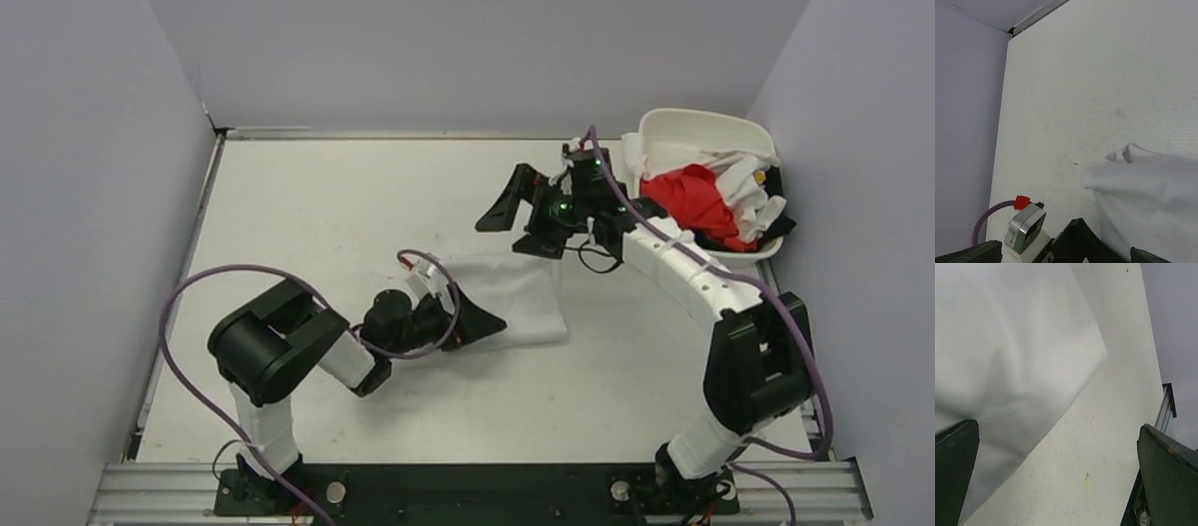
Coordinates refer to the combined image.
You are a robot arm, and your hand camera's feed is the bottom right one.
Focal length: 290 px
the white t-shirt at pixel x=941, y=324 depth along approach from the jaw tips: 31 mm
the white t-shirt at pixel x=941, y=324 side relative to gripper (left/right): Left
